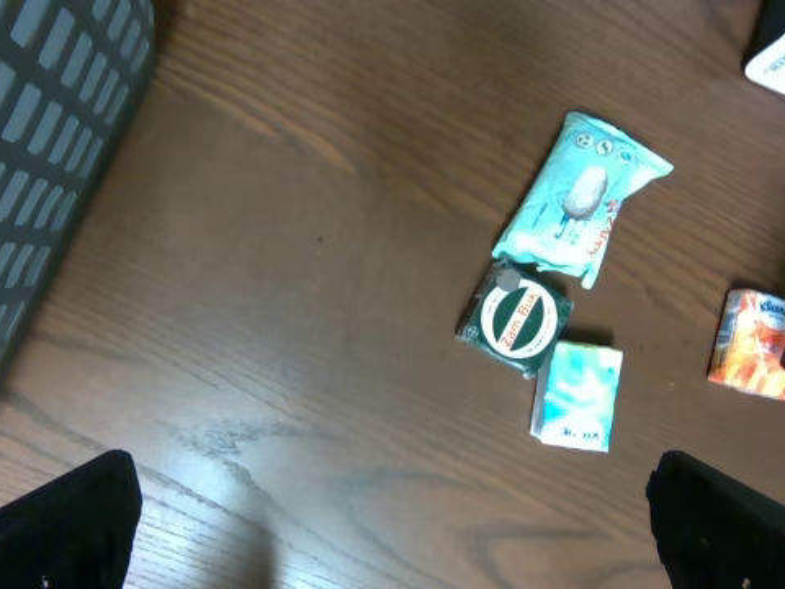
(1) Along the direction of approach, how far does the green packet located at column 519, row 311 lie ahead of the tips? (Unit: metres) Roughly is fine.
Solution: About 0.26 m.
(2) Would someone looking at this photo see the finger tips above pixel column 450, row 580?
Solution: Yes.
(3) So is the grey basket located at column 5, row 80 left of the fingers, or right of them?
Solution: Pretty sure it's left.
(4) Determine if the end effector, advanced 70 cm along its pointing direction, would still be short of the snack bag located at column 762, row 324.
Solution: no
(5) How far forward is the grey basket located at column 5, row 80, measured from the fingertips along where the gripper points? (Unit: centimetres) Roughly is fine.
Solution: About 16 cm.
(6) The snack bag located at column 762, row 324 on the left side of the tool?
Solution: no
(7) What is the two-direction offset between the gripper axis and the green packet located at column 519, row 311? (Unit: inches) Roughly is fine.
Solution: Move the gripper 4 in right and 4 in down.
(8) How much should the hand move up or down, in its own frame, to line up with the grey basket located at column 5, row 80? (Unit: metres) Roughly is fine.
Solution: For the arm to point straight at the grey basket located at column 5, row 80, its up/down shift in the gripper frame is 0.06 m up.
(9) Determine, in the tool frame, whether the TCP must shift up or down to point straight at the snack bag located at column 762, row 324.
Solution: To aim directly at the snack bag located at column 762, row 324, the end effector must shift, in its own frame, down.
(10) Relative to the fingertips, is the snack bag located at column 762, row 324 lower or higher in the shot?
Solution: The snack bag located at column 762, row 324 is higher in the shot.
